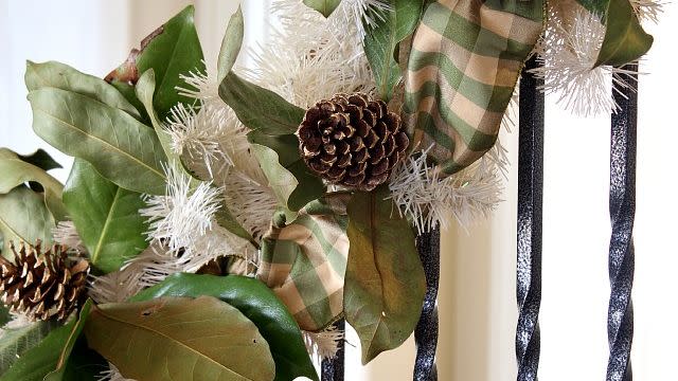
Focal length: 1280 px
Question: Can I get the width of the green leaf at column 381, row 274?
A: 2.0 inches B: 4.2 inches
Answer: A

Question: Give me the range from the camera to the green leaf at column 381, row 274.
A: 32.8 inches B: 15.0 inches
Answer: A

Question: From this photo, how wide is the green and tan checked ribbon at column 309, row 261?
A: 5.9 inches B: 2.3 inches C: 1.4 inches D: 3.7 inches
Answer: B

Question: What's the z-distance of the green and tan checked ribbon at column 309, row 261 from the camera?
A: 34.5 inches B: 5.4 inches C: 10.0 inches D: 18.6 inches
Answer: A

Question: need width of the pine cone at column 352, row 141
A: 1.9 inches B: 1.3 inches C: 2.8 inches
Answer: C

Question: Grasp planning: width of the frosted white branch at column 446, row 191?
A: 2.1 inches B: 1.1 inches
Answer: A

